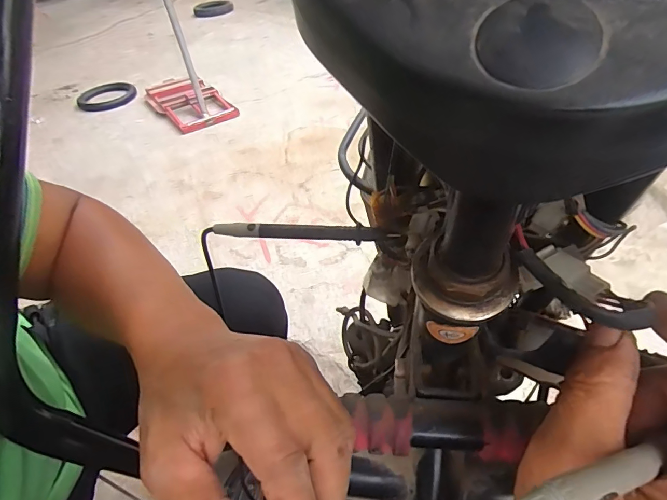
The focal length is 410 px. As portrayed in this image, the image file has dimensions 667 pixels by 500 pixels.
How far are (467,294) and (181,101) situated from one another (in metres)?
2.240

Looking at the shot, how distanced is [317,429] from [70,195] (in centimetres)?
31.0

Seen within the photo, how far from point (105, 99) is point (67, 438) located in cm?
234.4

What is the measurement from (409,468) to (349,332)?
18.9 cm

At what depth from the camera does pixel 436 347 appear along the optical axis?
0.249 meters

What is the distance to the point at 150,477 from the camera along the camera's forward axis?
0.184 metres

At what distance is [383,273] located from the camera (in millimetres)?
349

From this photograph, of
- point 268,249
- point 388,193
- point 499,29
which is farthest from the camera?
point 268,249

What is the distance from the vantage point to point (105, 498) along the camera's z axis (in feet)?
2.651

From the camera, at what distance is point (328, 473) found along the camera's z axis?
0.178m

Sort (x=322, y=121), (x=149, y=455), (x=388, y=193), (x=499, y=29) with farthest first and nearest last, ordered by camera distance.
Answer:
(x=322, y=121) > (x=388, y=193) > (x=149, y=455) > (x=499, y=29)

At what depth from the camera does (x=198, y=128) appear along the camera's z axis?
198.3cm

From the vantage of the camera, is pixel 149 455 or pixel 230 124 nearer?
pixel 149 455

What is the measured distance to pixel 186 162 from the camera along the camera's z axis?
5.579 feet

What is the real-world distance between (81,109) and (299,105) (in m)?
1.150

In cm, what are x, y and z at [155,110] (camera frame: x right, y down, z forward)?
(-88.7, -69.8, 204.9)

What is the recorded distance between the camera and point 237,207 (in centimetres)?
147.5

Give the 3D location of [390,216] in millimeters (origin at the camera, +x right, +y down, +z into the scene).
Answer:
(34, -20, 245)

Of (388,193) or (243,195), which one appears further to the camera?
(243,195)

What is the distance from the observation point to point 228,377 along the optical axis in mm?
178

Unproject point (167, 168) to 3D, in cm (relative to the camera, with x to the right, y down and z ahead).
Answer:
(-67.9, -33.1, 167.5)

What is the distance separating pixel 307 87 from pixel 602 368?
2278 millimetres

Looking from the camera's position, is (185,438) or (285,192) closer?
(185,438)
